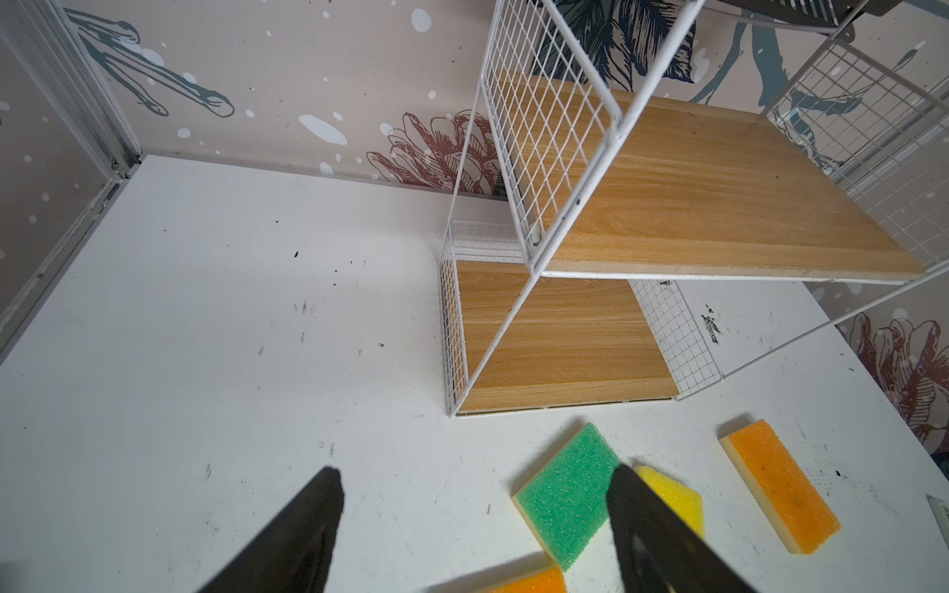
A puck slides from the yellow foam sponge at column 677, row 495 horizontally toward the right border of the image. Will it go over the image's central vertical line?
no
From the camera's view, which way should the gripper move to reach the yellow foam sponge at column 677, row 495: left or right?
right
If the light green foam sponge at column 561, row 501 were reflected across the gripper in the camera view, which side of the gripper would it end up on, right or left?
left
